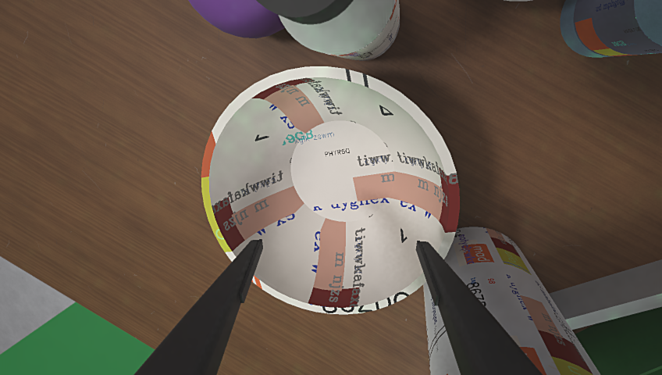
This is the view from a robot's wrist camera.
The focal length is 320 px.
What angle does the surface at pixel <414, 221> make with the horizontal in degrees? 61
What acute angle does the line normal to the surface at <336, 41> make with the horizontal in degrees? 18
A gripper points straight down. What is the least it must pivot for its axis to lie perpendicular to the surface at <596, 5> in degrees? 90
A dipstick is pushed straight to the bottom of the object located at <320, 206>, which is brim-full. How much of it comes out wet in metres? 0.057
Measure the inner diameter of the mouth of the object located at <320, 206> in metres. 0.123
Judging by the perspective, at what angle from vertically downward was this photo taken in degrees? 23
